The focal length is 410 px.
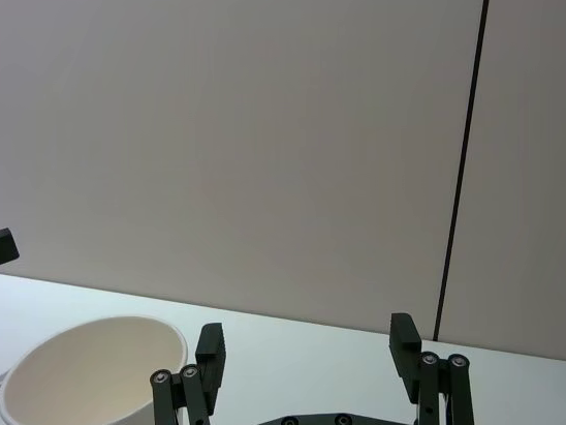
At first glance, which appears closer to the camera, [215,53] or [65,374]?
[65,374]

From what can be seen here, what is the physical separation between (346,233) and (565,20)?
23.5 centimetres

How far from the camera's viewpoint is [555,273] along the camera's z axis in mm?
341

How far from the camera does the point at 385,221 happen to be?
0.371 meters

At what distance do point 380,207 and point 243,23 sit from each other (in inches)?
7.89

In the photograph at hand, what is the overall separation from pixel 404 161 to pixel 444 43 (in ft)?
0.318

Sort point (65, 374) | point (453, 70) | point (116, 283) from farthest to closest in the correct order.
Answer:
1. point (116, 283)
2. point (453, 70)
3. point (65, 374)

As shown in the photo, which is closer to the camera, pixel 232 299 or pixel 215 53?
pixel 215 53

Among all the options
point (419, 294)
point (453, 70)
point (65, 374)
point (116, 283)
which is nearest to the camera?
point (65, 374)

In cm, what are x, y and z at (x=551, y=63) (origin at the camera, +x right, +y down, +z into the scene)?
(19.6, -10.9, 28.7)

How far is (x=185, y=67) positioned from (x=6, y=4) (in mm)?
207

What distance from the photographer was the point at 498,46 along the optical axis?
0.294 metres

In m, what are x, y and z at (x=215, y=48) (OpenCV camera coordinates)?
(-0.060, -0.146, 0.362)

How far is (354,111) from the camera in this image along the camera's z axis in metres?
0.344

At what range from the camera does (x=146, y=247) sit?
18.35 inches

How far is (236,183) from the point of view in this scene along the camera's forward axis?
0.404 meters

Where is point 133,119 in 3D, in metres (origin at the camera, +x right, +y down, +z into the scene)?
(-0.150, -0.094, 0.414)

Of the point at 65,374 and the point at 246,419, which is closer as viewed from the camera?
the point at 65,374

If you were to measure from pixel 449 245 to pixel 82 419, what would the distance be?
0.307m

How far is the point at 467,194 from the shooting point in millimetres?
340

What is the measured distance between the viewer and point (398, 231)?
0.371 m

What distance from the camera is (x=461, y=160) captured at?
33.2 centimetres

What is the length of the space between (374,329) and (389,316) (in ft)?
0.075
